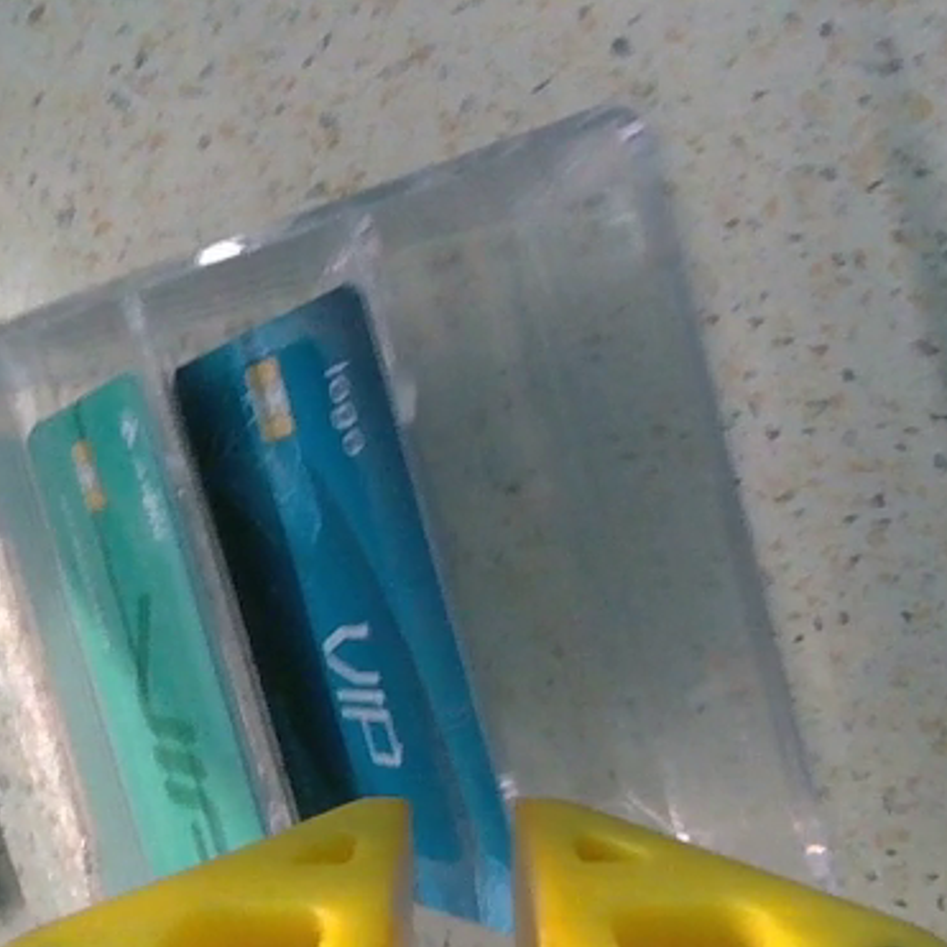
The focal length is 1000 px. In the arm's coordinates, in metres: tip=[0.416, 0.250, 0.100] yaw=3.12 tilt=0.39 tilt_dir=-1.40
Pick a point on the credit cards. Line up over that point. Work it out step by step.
Credit cards: at (330, 596)
Spot straight below the gripper: (484, 724)
Offset right in the image ≈ -0.020 m
Offset up in the image ≈ 0.017 m
Image right, in the arm's axes = (cos(yaw), sin(yaw)) = (cos(3.12), sin(3.12)) = (-1.000, 0.022)
Image up, in the arm's axes = (-sin(yaw), cos(yaw)) = (-0.022, -1.000)
Move = offset right × image right + offset up × image up = -0.020 × (-1.000, 0.022) + 0.017 × (-0.022, -1.000) = (0.020, -0.017) m
Goal = tip + move = (0.416, 0.250) + (0.020, -0.017) = (0.436, 0.233) m
Length of the move = √(0.020² + (-0.017)²) = 0.026 m
Already lined up (within 0.02 m)? 0.026 ≥ 0.02, so no
